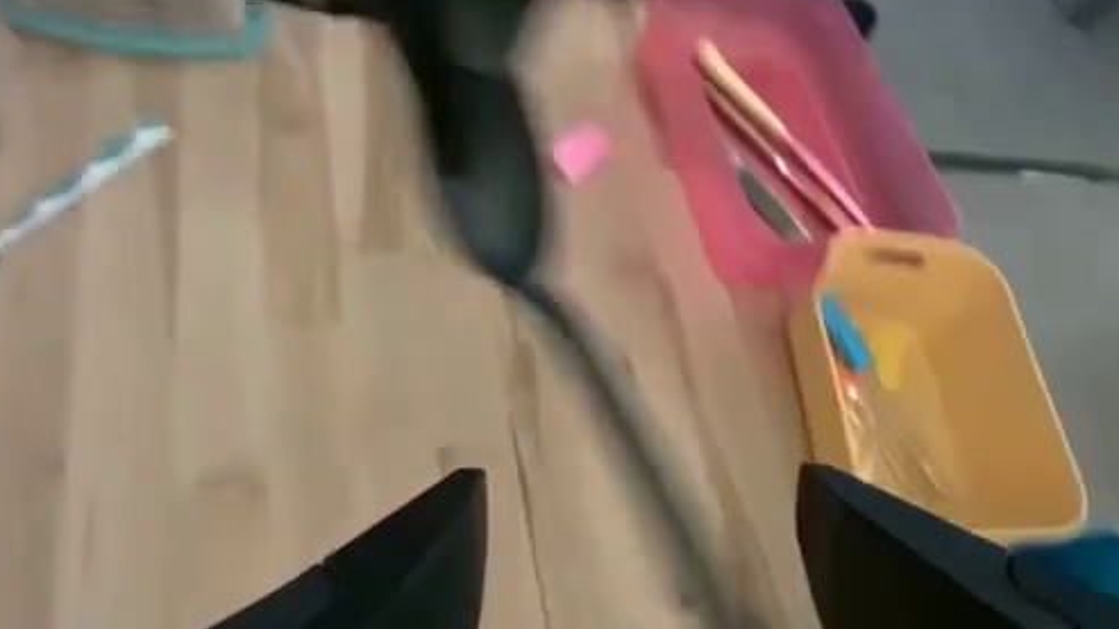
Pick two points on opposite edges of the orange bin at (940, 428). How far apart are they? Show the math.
True size: about 15.9 cm
Edge pixels: (811, 440), (1034, 355)
Size in the image = sqrt((1034 - 811)^2 + (440 - 355)^2) = 239 px
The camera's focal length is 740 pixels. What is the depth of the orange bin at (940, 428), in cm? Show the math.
Distance = focal length * true size / size in the image = 740 * 15.9 / 239 = 49.2 cm
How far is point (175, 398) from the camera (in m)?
0.381
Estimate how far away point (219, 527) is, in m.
0.360
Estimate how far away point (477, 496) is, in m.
0.098
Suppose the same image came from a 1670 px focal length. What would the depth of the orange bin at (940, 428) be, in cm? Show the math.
Distance = focal length * true size / size in the image = 1670 * 15.9 / 239 = 111.1 cm
